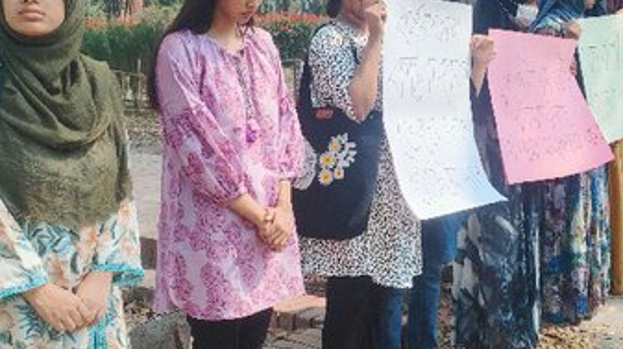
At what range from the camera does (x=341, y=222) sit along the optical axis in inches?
128

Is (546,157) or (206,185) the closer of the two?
(206,185)

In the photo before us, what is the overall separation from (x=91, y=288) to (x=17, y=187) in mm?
299

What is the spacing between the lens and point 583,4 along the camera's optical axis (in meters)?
4.64

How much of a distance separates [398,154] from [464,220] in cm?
95

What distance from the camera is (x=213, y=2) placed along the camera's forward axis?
281 centimetres

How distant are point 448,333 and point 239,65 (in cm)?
217

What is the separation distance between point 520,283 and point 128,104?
12562 millimetres

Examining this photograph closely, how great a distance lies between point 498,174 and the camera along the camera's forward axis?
167 inches

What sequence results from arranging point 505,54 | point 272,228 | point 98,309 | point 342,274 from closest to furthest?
point 98,309 < point 272,228 < point 342,274 < point 505,54

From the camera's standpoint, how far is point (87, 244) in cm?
236

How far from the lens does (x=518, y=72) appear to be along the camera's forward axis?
4279 mm

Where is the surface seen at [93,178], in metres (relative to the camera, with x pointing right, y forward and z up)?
(-0.50, 2.31, -0.01)

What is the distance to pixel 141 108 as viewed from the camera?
52.3ft

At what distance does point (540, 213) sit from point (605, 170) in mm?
755

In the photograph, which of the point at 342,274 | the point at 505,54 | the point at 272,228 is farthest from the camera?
the point at 505,54

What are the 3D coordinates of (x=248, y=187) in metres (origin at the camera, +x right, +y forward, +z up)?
(-0.17, 2.79, -0.04)

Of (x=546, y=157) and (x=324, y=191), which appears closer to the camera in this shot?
(x=324, y=191)

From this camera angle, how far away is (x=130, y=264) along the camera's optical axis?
2407mm

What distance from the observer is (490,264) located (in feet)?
13.8

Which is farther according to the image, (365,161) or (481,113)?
(481,113)

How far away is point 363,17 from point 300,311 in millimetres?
1554

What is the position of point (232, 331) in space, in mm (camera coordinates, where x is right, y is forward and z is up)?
(-224, 2850, -448)
